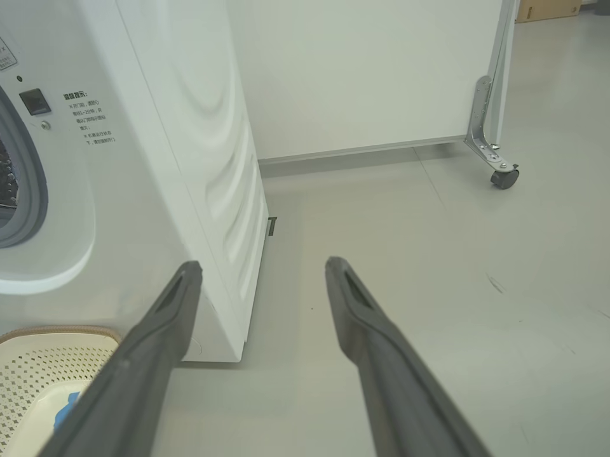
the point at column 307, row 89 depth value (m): 0.830
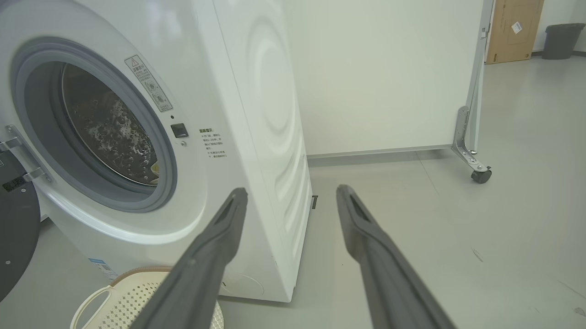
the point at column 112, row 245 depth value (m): 0.540
